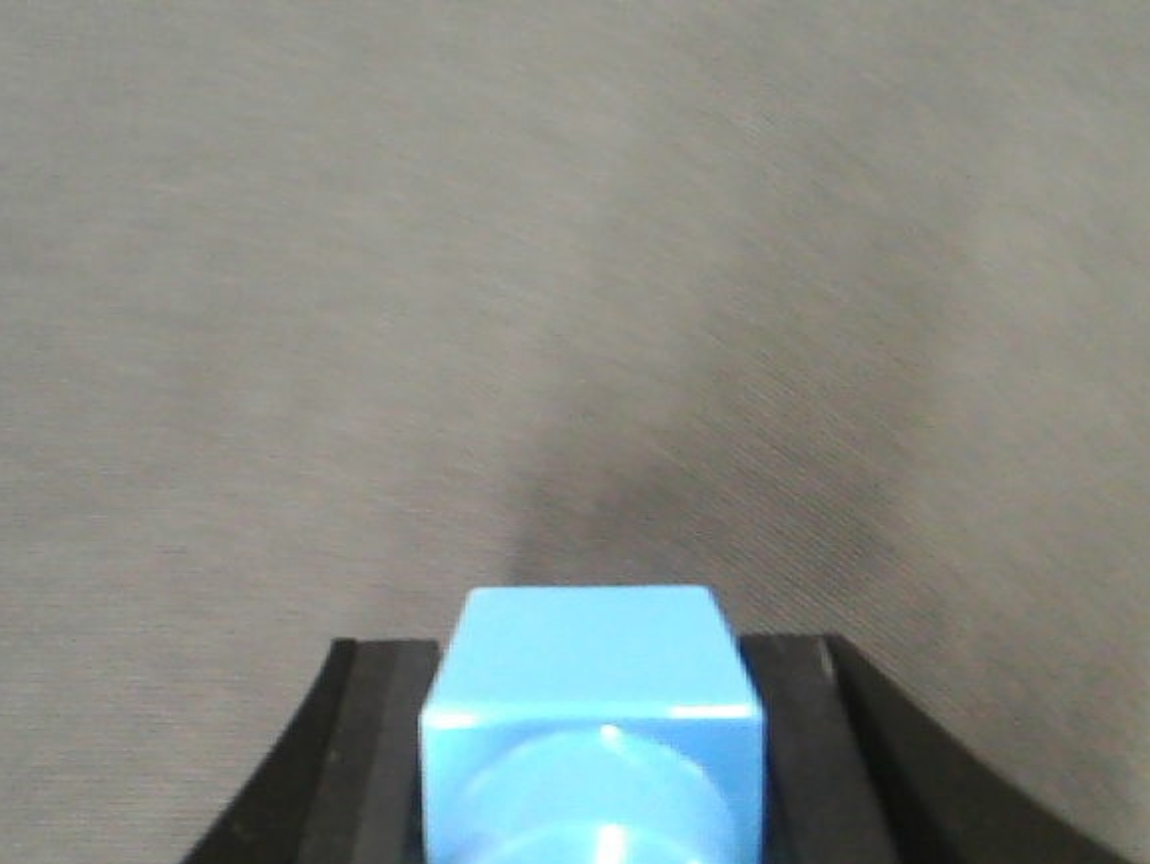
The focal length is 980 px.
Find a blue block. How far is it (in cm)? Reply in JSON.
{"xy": [595, 725], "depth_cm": 8.8}
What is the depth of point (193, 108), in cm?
26.6
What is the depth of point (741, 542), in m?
0.23
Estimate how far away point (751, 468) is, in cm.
23.6
